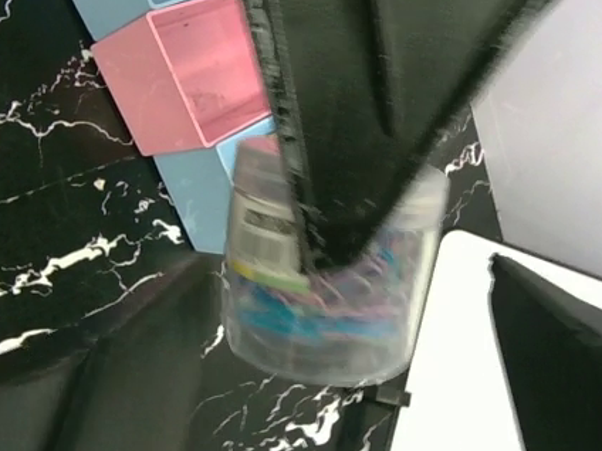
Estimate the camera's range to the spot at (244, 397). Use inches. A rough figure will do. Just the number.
16

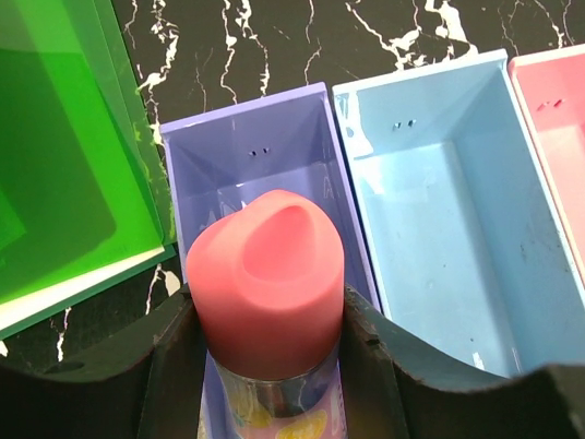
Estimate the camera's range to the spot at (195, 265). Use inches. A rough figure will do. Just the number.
4

